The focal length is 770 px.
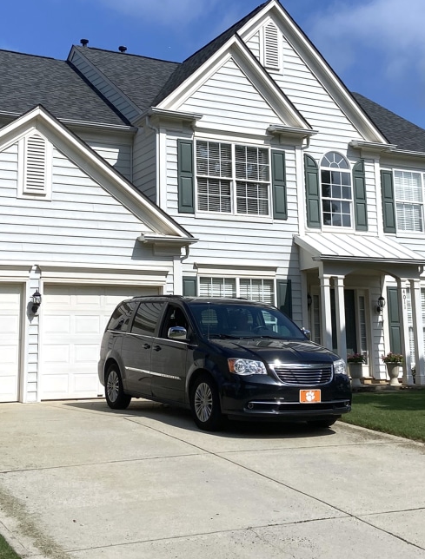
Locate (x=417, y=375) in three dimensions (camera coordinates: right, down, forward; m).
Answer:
(5.15, 2.40, 19.80)

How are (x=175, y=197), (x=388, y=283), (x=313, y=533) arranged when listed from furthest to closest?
(x=388, y=283) → (x=175, y=197) → (x=313, y=533)

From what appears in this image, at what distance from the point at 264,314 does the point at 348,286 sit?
29.9 ft

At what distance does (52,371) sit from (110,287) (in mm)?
2012

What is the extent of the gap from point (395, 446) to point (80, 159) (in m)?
8.39

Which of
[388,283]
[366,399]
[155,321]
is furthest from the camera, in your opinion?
[388,283]

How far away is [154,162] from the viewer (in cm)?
1766

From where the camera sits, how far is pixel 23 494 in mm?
6865

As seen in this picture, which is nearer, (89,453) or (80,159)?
(89,453)

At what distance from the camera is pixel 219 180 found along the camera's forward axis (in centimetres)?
1849

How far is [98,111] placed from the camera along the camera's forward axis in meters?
18.7

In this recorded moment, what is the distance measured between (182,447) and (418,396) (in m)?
8.27

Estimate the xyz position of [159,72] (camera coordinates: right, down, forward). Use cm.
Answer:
(-152, -596, 2178)

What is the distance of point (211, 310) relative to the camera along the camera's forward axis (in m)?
11.4

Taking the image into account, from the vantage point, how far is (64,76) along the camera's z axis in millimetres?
20629

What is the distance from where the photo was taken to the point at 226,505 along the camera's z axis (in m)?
6.70

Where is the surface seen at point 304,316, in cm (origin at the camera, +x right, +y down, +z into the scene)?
(229, 91, 1942)

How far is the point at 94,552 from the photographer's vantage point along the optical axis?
5.45m

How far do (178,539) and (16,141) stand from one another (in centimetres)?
1030

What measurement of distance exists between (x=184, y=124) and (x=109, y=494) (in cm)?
1234

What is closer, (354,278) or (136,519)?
(136,519)

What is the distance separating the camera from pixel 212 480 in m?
7.53

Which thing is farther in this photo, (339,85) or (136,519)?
(339,85)
